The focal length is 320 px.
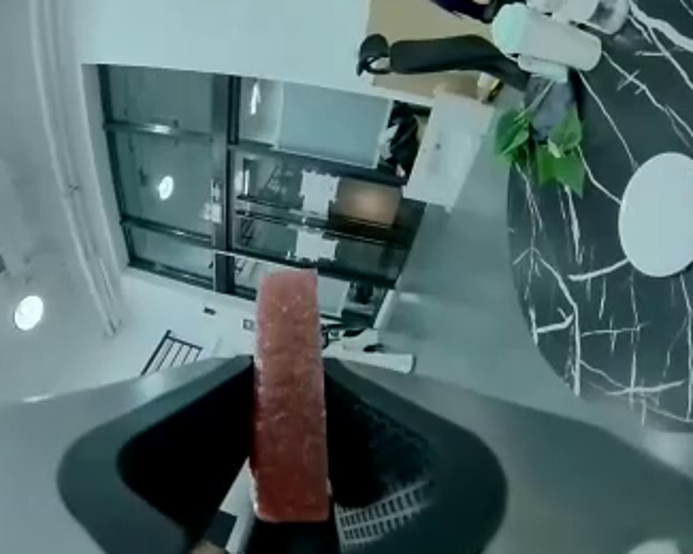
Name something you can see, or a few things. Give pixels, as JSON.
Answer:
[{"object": "meat", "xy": [291, 390]}, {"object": "plate", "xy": [664, 216]}]

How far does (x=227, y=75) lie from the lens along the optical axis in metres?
2.911

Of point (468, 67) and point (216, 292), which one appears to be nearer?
point (468, 67)

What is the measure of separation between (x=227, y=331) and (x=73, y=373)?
9.989 feet

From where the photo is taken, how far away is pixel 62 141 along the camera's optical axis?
293.6 cm

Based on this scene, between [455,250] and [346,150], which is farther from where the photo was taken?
[346,150]

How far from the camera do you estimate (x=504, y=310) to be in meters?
1.849

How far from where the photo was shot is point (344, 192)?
3921 mm

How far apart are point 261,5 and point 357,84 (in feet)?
3.994

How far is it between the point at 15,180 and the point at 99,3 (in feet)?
8.641

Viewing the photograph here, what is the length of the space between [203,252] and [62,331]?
3.135 metres

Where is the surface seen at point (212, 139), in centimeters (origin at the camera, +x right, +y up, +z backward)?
(-166.6, 168.2, -351.4)

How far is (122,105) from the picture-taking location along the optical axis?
10.709 ft

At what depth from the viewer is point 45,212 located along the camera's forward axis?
356.4 cm

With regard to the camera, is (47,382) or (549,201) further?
(47,382)

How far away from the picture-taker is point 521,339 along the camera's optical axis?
1.617 metres

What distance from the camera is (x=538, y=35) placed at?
421 mm

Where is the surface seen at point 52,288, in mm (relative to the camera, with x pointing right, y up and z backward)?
(-4808, -454, -4122)
